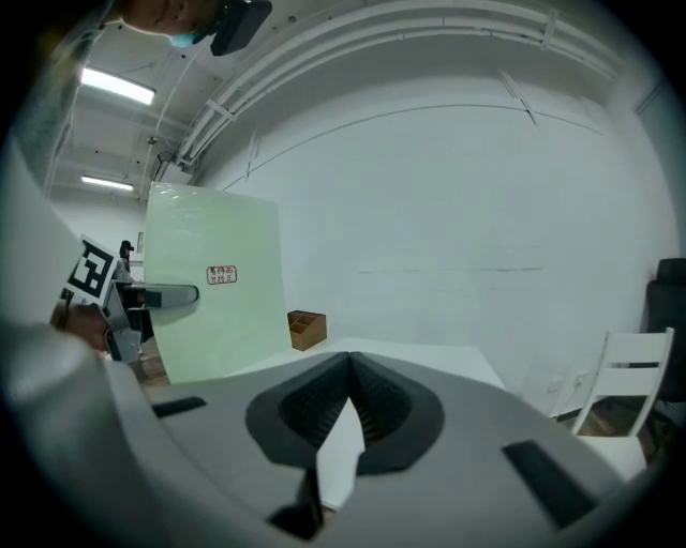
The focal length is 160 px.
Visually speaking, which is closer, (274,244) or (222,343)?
(222,343)

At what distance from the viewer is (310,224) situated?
3.504ft

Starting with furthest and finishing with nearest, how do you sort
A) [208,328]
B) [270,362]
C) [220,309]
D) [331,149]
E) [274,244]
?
[331,149], [270,362], [274,244], [220,309], [208,328]

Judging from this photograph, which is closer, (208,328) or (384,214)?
(208,328)

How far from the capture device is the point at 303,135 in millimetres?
1122

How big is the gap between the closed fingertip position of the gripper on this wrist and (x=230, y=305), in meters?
0.25

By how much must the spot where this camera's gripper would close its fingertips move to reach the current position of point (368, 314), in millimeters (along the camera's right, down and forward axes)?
(136, 189, 795)

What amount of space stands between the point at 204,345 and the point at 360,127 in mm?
1383

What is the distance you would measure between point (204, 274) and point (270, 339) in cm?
18.6

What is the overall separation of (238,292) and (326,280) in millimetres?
747

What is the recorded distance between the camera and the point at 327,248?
1010mm

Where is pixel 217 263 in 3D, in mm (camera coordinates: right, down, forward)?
(-227, -14, 242)

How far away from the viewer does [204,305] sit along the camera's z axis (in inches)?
8.50

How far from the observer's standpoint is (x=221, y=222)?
0.25 m

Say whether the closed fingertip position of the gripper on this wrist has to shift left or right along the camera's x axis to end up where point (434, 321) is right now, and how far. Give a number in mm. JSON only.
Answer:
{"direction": "right", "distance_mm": 464}

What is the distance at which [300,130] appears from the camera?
1149mm

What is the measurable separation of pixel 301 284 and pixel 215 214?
0.88 m

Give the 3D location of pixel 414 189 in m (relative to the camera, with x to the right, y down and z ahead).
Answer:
(0.375, -0.449, 0.791)

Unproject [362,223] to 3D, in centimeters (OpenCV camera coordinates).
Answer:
(10.0, -28.4, 91.4)

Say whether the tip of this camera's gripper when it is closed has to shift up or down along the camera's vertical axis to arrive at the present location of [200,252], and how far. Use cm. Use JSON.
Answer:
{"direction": "up", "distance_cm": 8.6}

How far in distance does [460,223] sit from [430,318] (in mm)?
511

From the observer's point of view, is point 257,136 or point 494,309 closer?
point 494,309

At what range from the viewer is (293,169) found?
1151 millimetres

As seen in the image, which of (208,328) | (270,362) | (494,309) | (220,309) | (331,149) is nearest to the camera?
(208,328)

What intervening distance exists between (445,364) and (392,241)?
0.62m

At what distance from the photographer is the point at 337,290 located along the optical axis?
98.3 cm

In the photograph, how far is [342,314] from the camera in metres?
0.97
